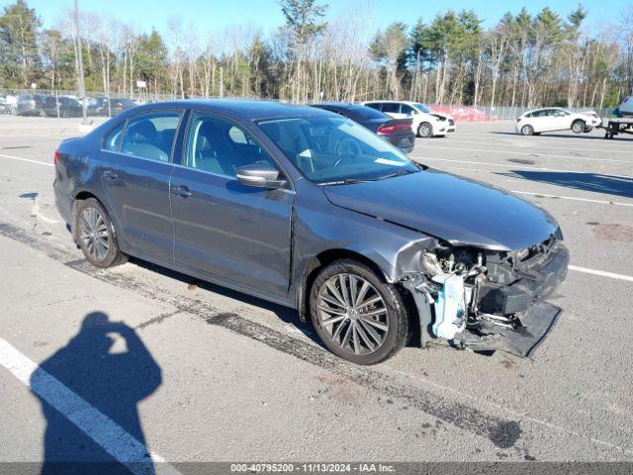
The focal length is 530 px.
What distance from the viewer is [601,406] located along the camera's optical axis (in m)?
3.06

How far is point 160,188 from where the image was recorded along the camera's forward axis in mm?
4363

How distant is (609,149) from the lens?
19312mm

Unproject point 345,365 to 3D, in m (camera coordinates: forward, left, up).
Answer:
(3.51, -0.19, -0.85)

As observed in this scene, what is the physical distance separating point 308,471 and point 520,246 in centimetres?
181

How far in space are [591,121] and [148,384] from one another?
30.8 meters

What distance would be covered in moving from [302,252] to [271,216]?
353 millimetres

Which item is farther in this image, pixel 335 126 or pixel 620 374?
pixel 335 126

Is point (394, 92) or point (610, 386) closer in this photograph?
point (610, 386)

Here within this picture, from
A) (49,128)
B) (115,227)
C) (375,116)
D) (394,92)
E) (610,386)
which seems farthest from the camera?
(394,92)

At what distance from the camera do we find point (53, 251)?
5855 millimetres

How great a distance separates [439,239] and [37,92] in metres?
46.9

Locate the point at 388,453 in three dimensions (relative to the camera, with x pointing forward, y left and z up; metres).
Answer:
(2.67, -0.36, -1.09)

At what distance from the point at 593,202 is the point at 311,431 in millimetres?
7823

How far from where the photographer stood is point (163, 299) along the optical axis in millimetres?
4570

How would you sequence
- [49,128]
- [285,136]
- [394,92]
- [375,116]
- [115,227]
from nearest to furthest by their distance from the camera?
[285,136] < [115,227] < [375,116] < [49,128] < [394,92]

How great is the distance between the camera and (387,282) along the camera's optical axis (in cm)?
323

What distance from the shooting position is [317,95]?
242 ft

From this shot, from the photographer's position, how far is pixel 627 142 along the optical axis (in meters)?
23.2

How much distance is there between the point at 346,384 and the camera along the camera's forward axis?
3293mm

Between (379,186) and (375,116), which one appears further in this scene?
(375,116)

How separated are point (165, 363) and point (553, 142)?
23060 millimetres

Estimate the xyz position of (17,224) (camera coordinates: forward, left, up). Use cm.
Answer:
(694, 393, 18)
